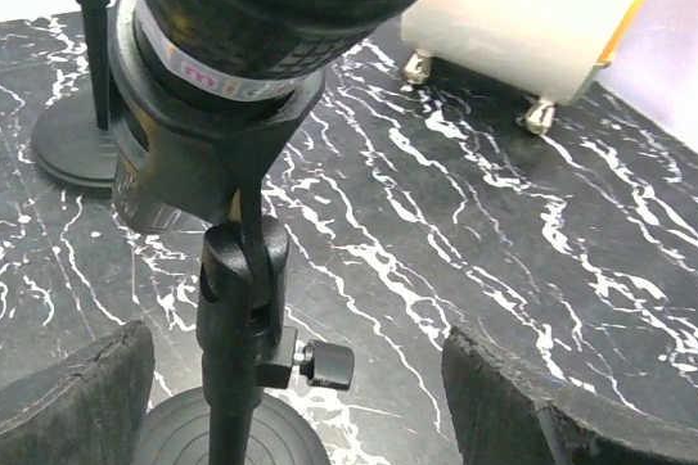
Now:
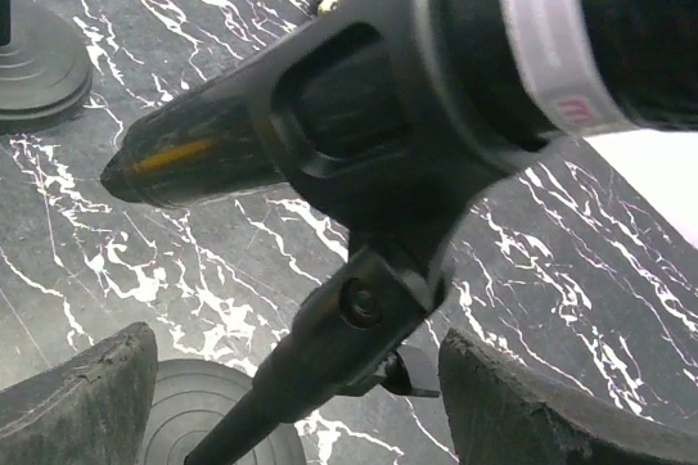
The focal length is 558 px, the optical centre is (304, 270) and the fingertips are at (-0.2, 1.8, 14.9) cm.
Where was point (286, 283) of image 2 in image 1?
[341, 321]
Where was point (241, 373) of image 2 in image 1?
[282, 402]
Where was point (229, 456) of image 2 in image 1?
out of view
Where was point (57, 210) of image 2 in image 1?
[141, 257]
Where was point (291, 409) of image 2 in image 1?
[231, 397]
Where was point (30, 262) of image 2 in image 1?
[113, 300]
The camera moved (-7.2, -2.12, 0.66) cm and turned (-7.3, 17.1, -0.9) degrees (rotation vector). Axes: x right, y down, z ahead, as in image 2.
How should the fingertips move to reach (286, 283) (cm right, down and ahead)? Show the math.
Match in image 1: (341, 321)
Lens distortion: small
Corrected for the turn = (341, 321) rotated by (7.3, -17.1, 0.9) degrees = (172, 249)
Disparity in x = 172 - 286 = -114 px
Pixels from centre = 172 - 304 = -132 px
Depth = (focal length * move right - pixels from centre * move ahead) / disparity = (558 * (-7.2) - (-132) * 0.66) / (-114) = (-4017.6 - (-87.12)) / (-114) = -3930.48 / (-114) = 34.5 cm
Right of the camera = (x - centre x) * depth / focal length = (286 - 304) * 34.5 / 558 = -1.1 cm
Down from the camera = (y - centre y) * depth / focal length = (283 - 270) * 34.5 / 558 = 0.8 cm
From the fingertips = (right, down, depth) - fingertips = (-1.1, 0.8, 34.5) - (-0.2, 1.8, 14.9) = (-0.9, -1.0, 19.6) cm
Would closing now pinch that exact spot? no
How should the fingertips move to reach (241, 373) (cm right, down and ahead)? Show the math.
Match in image 1: (282, 402)
Lens distortion: small
Corrected for the turn = (282, 402) rotated by (7.3, -17.1, 0.9) degrees = (109, 332)
Disparity in x = 109 - 241 = -132 px
Pixels from centre = 109 - 304 = -195 px
Depth = (focal length * move right - pixels from centre * move ahead) / disparity = (558 * (-7.2) - (-195) * 0.66) / (-132) = (-4017.6 - (-128.7)) / (-132) = -3888.9 / (-132) = 29.5 cm
Right of the camera = (x - centre x) * depth / focal length = (241 - 304) * 29.5 / 558 = -3.3 cm
Down from the camera = (y - centre y) * depth / focal length = (373 - 270) * 29.5 / 558 = 5.4 cm
From the fingertips = (right, down, depth) - fingertips = (-3.3, 5.4, 29.5) - (-0.2, 1.8, 14.9) = (-3.1, 3.6, 14.6) cm
Would closing now pinch that exact spot? no
